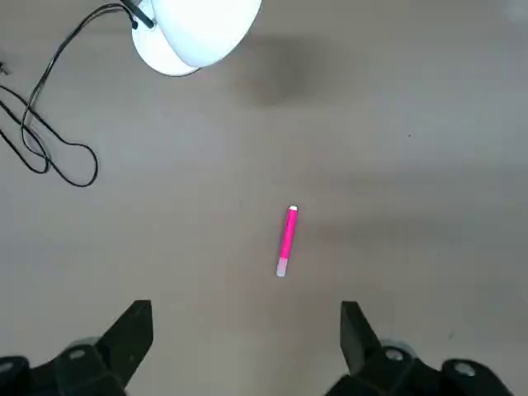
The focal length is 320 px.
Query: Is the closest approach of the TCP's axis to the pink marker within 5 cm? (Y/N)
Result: N.
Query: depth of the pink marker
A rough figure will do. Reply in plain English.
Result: I'd say 58 cm.
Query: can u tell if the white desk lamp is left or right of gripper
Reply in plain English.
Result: I'd say left.
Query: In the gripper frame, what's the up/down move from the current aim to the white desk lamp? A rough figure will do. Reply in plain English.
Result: 18 cm up relative to the gripper axis.
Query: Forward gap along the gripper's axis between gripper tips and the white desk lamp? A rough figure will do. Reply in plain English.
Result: 14 cm or so.
